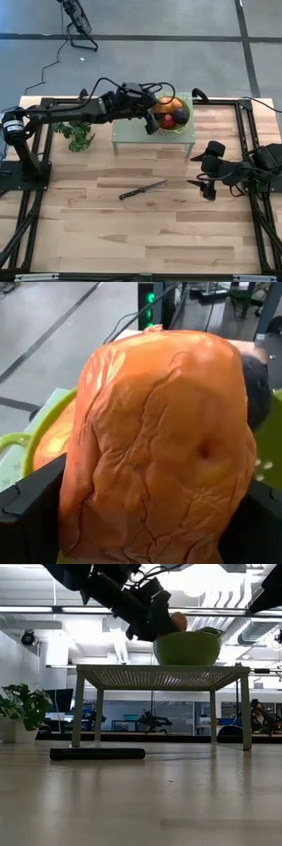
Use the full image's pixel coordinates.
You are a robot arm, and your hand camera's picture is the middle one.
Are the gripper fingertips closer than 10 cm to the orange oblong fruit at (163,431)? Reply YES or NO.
YES
